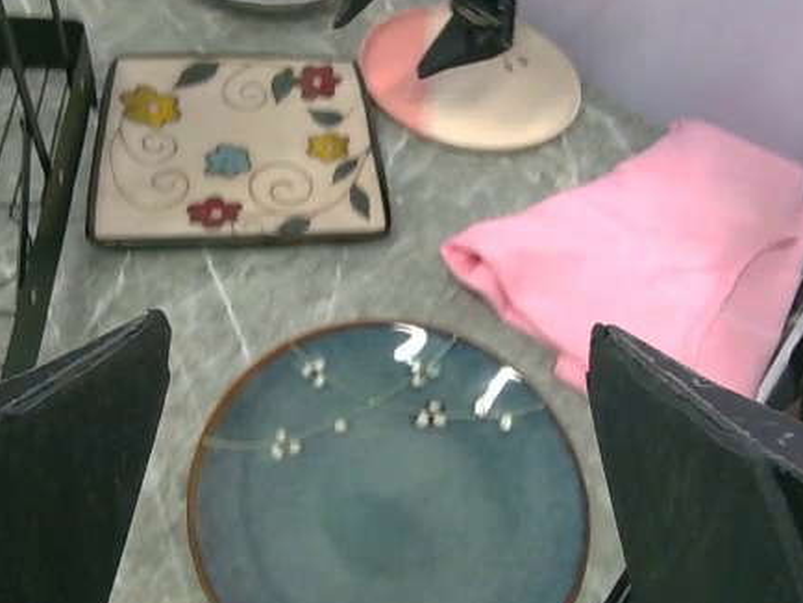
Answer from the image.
Operator: Operator question: is the flower-painted cream square plate at (243, 148) to the gripper's left in this view?
(A) No
(B) Yes
Robot: B
Operator: Along the approach axis only, how far from the fingertips to the glazed round teal plate at (391, 524)?
(A) 2.7 centimetres
(B) 5.4 centimetres
(C) 10.7 centimetres
Robot: B
Operator: I need the approach-axis distance from the fingertips to the flower-painted cream square plate at (243, 148).
(A) 65.0 centimetres
(B) 34.2 centimetres
Robot: B
